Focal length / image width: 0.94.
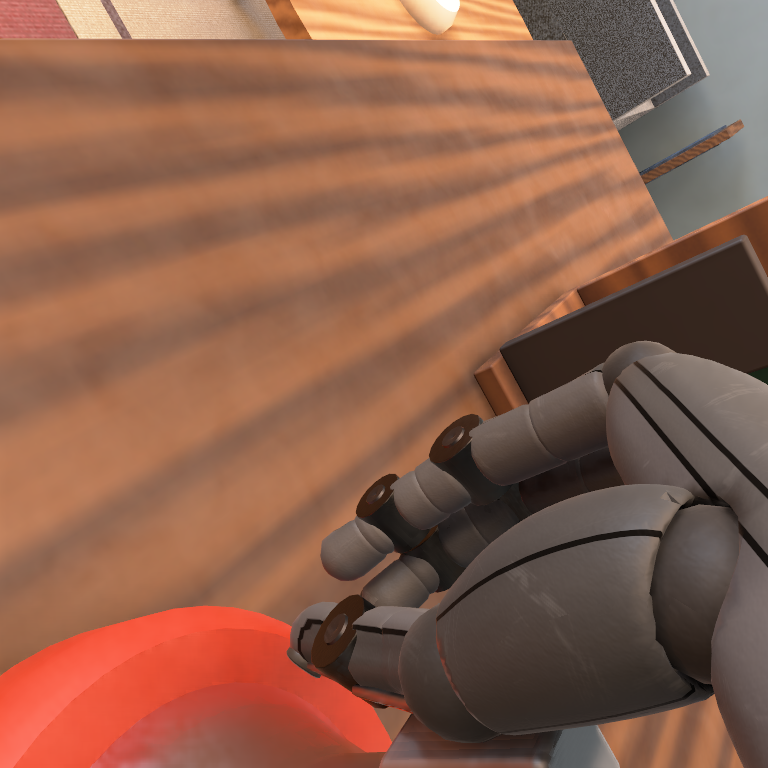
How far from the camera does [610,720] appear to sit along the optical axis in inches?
3.28

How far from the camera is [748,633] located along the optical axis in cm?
6.5

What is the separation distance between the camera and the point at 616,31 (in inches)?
91.38

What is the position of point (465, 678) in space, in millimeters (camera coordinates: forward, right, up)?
(90, 10, -37)

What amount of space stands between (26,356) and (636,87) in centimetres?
250.2

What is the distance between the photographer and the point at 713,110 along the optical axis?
309.3 centimetres

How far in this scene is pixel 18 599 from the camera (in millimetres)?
211

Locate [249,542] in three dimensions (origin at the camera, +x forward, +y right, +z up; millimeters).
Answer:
(277, -51, -61)

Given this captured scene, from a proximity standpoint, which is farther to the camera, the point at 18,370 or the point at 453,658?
the point at 18,370

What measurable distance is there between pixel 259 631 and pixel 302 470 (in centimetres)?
14.2

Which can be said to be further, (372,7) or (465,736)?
(372,7)

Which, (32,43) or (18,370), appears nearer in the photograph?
(18,370)

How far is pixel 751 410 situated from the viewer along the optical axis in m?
0.087

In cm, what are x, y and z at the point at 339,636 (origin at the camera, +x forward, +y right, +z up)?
(12.3, -0.8, -4.3)

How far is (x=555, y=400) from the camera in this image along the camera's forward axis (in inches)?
4.96

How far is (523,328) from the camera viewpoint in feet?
1.645

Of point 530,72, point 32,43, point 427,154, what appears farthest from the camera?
point 530,72

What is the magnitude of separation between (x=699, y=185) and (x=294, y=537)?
3.404 metres

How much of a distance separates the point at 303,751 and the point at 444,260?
357mm

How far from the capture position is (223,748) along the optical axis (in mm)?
134

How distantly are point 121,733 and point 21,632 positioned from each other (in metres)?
0.089

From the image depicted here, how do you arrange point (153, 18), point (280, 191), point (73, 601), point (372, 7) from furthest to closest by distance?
point (153, 18), point (372, 7), point (280, 191), point (73, 601)

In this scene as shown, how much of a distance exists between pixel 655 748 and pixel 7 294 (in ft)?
1.417
